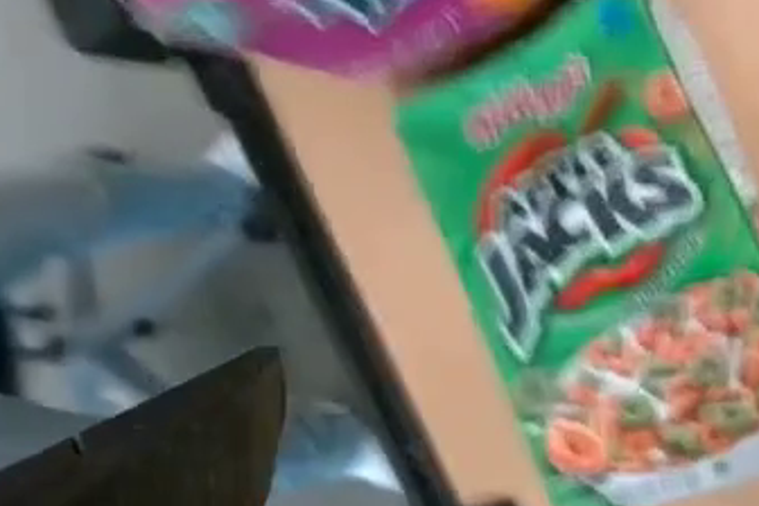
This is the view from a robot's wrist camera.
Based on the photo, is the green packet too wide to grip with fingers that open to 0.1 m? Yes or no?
No
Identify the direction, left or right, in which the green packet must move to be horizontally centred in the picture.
left
